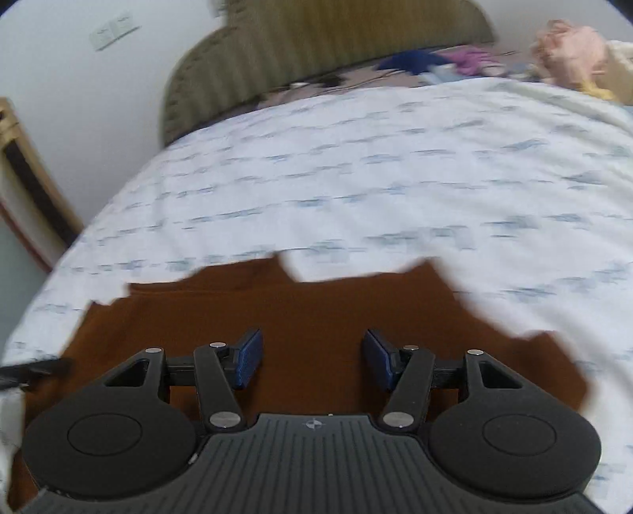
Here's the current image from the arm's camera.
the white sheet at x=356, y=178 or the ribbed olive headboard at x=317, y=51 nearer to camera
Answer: The white sheet.
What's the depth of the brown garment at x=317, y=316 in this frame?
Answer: 0.189 m.
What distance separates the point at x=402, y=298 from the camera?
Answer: 0.181 m.
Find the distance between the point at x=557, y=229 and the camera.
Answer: 0.180 m.
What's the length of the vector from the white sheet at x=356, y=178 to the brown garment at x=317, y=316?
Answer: 0.171 m.
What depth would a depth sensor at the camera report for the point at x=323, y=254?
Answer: 0.236 m.
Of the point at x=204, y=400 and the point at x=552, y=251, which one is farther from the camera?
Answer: The point at x=552, y=251.
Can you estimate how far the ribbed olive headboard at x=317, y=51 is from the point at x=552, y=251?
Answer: 1.185 m.
